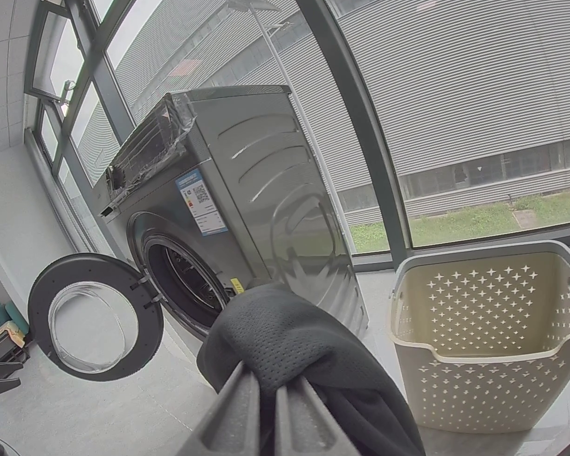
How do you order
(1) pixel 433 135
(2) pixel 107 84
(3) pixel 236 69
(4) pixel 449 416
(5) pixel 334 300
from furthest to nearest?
(2) pixel 107 84, (3) pixel 236 69, (1) pixel 433 135, (5) pixel 334 300, (4) pixel 449 416

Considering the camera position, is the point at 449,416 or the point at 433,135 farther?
the point at 433,135

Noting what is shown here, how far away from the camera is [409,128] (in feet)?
2.730

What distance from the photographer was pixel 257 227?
41.6 centimetres

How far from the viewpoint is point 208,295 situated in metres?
0.748

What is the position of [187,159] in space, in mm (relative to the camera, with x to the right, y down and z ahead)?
(-147, -106, 343)

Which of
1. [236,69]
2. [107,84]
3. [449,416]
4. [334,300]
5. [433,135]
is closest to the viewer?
[449,416]

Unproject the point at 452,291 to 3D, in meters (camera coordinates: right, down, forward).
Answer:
(0.397, 0.147, 0.503)

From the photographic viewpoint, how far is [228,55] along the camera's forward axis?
3.148 ft

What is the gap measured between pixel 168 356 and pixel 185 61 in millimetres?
1570

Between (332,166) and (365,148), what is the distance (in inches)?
8.34

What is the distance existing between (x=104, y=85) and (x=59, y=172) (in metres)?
2.557

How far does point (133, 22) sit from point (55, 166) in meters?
2.967

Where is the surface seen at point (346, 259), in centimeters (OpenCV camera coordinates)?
(18.3, 9.2, 71.4)

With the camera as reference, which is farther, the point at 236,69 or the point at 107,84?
the point at 107,84

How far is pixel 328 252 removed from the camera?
62.0cm

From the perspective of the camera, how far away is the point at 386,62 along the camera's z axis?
748mm

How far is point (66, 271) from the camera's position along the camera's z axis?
0.542 m

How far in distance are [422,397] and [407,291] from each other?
0.231m

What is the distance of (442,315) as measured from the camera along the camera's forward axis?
1.774ft

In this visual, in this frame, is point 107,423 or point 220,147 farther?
point 107,423

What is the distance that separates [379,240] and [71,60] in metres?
2.905

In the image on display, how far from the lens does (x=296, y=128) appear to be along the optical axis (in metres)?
0.592
